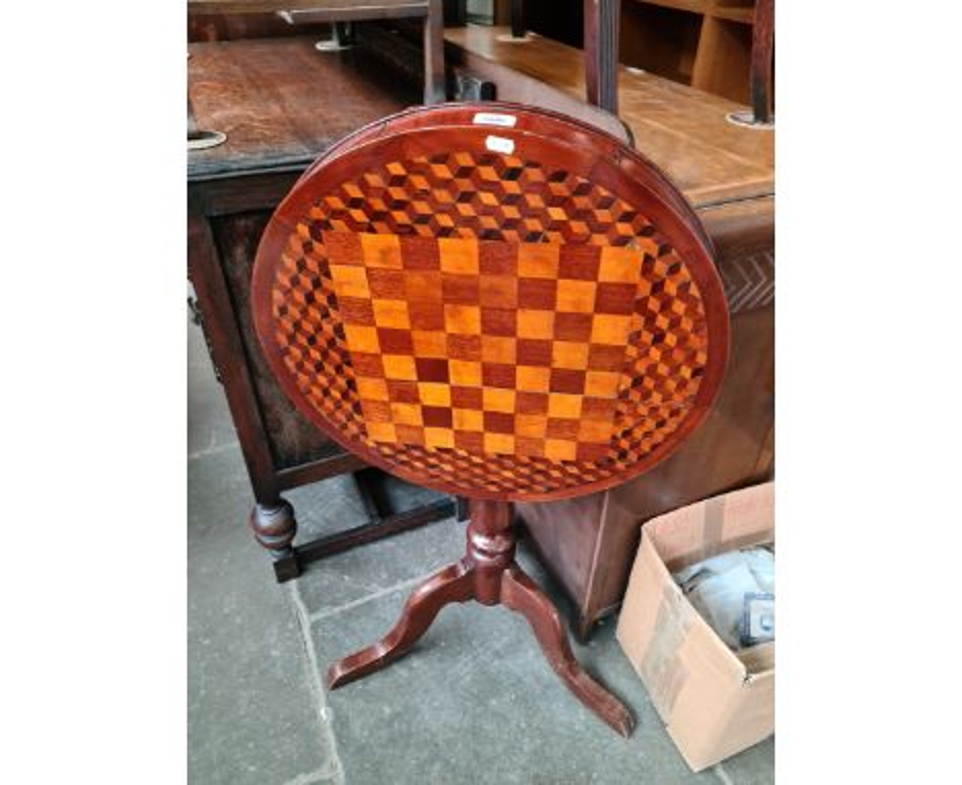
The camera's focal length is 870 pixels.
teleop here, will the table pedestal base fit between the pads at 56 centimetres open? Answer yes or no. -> Yes
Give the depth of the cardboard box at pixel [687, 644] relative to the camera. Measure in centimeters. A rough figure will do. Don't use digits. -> One hundred twenty-eight centimetres
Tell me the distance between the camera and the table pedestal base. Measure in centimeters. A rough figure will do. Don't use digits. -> One hundred forty-four centimetres
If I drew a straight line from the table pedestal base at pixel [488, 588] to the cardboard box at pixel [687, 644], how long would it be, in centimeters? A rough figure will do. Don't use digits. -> Thirty-three centimetres
